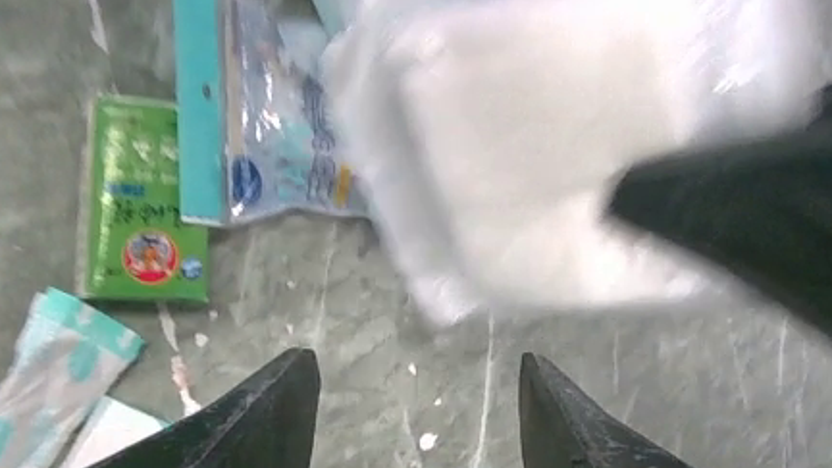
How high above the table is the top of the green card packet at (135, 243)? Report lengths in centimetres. about 2.3 cm
